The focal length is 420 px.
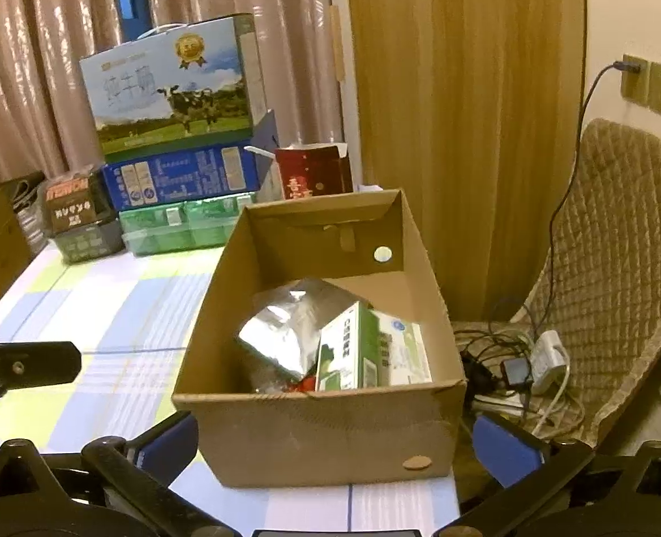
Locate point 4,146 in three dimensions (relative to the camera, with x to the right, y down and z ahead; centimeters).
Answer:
(-158.5, -64.7, 156.8)

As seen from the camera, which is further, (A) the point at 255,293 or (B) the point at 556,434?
(B) the point at 556,434

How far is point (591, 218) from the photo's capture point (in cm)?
71.6

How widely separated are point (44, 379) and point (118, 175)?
2.035 ft

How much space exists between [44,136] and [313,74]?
3.845 ft

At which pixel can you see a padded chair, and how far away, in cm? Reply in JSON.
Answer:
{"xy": [638, 262], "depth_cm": 57.1}

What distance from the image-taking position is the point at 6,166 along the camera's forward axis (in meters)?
1.625

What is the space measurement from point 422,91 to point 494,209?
0.324 m

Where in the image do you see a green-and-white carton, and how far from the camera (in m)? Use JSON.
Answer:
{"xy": [372, 352], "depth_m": 0.392}

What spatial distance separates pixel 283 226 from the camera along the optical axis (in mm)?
570

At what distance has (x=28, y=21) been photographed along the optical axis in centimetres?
123.2

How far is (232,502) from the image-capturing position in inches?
13.32

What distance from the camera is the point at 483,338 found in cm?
90.9

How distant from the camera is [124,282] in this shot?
2.244 feet

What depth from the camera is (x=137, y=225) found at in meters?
0.711

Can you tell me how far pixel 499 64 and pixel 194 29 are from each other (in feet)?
1.901

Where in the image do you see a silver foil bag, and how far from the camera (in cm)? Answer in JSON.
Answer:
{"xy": [281, 335], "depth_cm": 43.0}

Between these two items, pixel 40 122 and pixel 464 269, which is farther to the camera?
pixel 40 122

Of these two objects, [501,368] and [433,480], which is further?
[501,368]

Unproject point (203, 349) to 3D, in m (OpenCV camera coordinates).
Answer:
(-0.113, 0.070, 0.360)

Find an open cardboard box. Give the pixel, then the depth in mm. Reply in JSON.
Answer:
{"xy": [281, 432], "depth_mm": 299}
